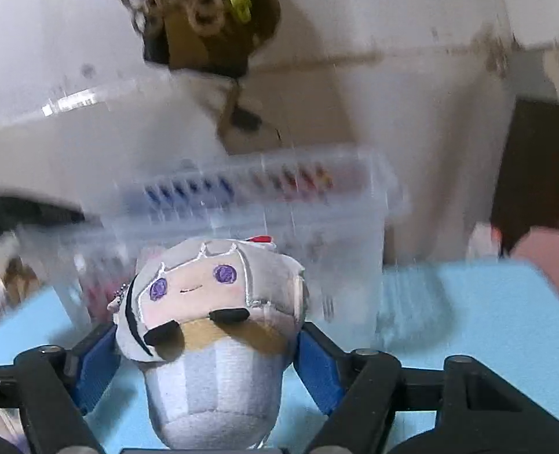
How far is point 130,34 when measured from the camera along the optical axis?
3.022 ft

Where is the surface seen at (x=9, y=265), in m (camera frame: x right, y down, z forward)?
(-0.711, 0.105, 0.986)

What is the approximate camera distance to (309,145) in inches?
42.73

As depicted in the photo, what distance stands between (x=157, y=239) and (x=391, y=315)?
0.700 ft

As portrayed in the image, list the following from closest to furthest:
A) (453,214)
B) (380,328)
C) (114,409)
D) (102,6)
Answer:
(114,409) → (380,328) → (102,6) → (453,214)

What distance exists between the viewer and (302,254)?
0.828 feet

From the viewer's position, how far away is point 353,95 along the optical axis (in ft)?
3.506

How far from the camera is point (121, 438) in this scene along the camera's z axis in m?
0.246

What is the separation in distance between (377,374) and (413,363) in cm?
23.1

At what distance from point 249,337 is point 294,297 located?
2.2cm

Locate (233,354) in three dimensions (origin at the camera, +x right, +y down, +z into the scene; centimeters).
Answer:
(-1.1, 3.3, 11.0)

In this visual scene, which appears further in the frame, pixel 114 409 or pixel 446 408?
pixel 114 409

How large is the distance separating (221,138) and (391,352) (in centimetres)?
80.9

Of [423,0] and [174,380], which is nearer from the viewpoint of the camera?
[174,380]

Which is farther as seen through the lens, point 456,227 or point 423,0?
point 456,227

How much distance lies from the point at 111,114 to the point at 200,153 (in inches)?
9.48

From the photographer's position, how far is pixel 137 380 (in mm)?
306

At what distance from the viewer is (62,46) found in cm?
89.3

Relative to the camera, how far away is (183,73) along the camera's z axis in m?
0.974

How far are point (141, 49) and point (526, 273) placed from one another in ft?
3.037

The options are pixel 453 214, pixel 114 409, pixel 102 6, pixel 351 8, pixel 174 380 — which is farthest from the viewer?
pixel 453 214

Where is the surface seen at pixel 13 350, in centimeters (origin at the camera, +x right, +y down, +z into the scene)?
(-26.1, 12.6, 36.0)

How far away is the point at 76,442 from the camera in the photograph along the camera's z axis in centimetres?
5.6
